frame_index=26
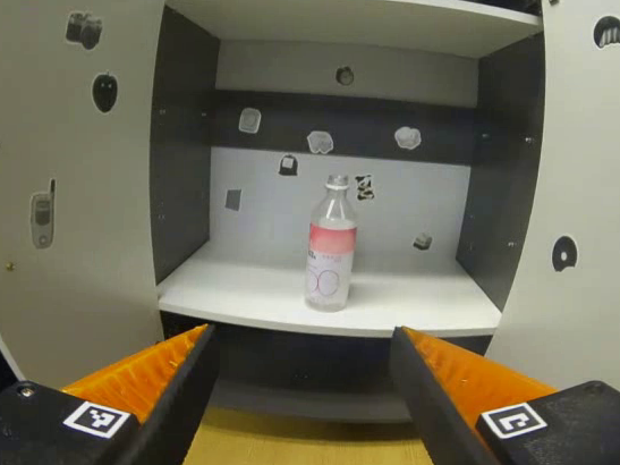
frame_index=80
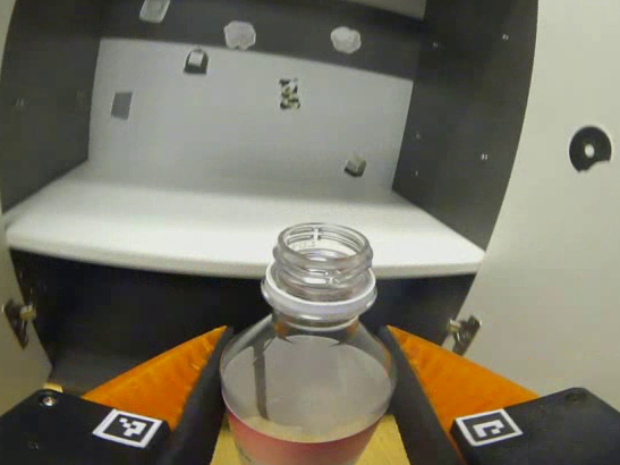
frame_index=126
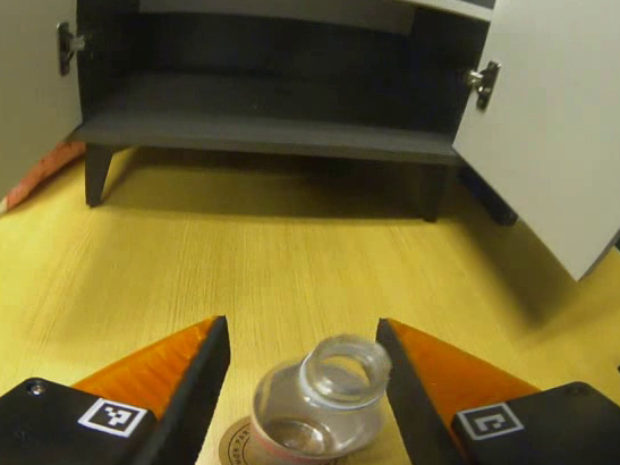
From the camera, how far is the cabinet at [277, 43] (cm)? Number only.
50.0

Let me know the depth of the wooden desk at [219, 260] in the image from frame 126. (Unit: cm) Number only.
37.2

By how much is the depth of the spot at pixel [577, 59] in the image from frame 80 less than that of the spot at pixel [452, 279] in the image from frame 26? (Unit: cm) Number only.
35.8

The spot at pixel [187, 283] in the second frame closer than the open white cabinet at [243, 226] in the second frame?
Nope

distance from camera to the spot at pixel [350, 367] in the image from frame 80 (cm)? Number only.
10.7

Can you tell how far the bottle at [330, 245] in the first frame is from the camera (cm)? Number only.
44.0

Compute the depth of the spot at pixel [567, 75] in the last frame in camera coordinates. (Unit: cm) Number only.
21.1

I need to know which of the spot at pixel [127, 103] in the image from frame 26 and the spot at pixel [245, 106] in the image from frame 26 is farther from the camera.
spot at pixel [245, 106] in the image from frame 26

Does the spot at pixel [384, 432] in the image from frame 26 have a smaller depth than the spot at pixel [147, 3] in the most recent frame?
Nope

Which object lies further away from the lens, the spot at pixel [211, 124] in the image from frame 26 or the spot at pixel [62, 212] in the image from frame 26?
spot at pixel [211, 124] in the image from frame 26

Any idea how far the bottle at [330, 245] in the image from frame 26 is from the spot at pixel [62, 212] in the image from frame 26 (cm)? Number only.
29.8

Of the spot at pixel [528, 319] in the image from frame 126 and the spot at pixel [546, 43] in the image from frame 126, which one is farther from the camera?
spot at pixel [528, 319] in the image from frame 126

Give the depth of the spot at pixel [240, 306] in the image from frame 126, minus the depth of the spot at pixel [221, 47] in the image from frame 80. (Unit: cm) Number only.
-9.4

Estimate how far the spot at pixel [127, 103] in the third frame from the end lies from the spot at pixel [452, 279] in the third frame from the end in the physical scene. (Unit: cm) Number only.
54.3

